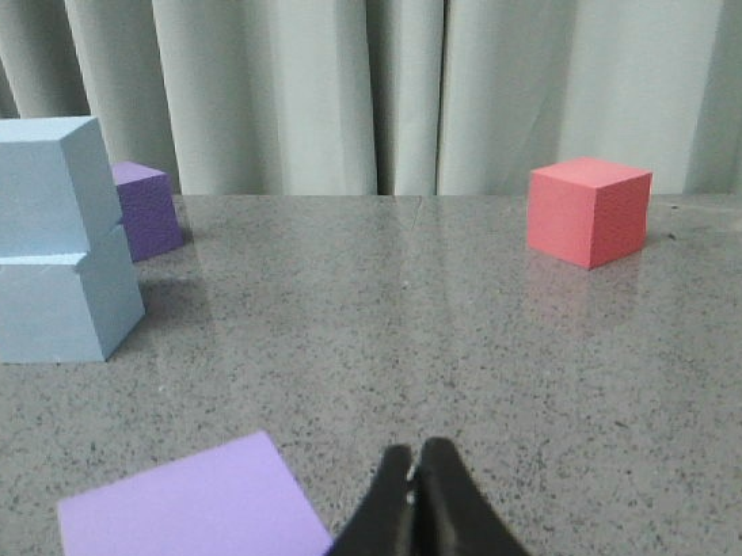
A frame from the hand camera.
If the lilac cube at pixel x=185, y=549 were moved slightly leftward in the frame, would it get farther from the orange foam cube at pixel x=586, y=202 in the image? yes
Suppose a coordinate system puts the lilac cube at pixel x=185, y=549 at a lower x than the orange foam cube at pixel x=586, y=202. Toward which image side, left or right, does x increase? right
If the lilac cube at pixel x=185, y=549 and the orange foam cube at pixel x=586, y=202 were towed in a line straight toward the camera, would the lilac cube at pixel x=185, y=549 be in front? yes
